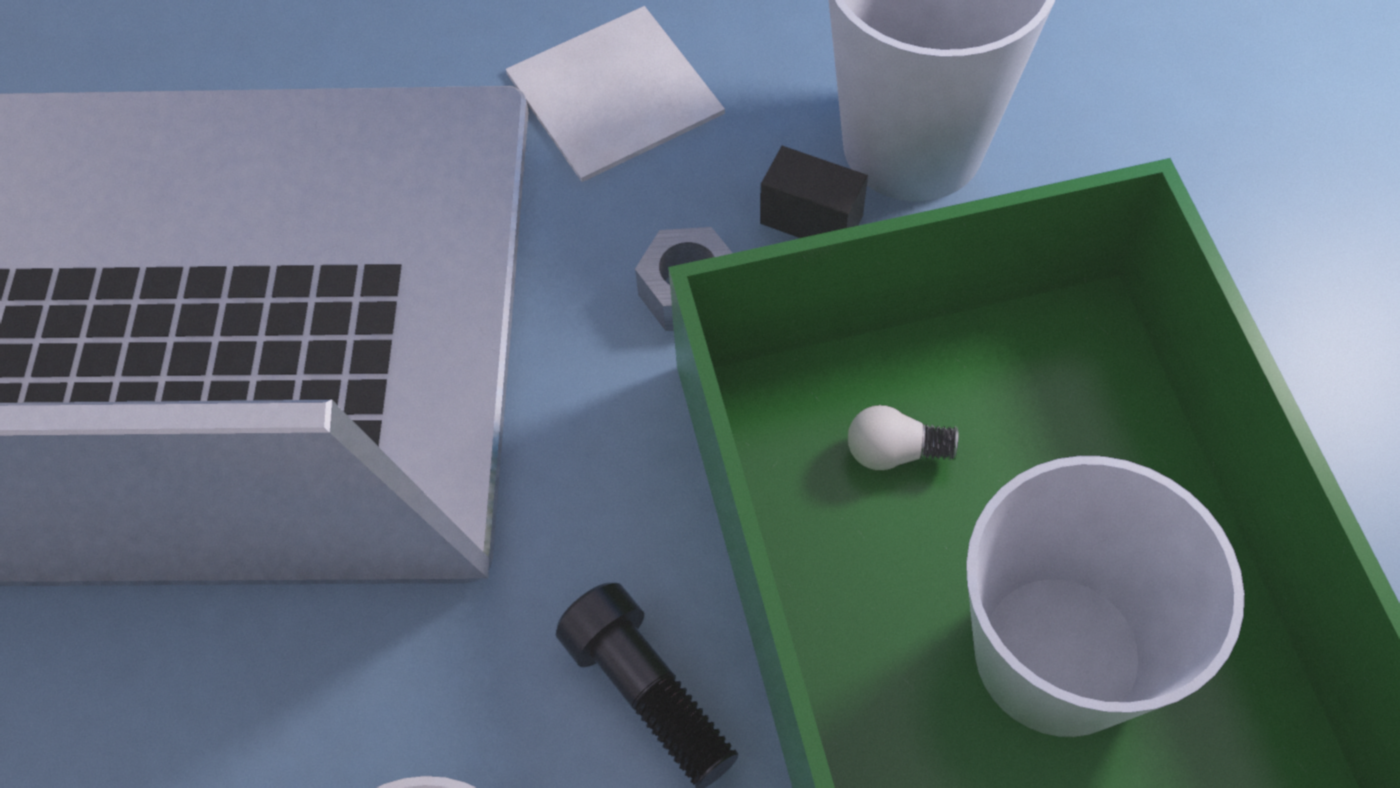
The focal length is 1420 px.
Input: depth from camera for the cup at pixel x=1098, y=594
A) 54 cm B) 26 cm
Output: A
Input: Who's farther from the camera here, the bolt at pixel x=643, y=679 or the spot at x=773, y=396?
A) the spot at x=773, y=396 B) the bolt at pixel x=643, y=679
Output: A
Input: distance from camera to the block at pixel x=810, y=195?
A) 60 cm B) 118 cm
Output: A
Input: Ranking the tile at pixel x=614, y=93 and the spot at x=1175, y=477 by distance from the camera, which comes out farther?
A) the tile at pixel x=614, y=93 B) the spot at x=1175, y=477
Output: A
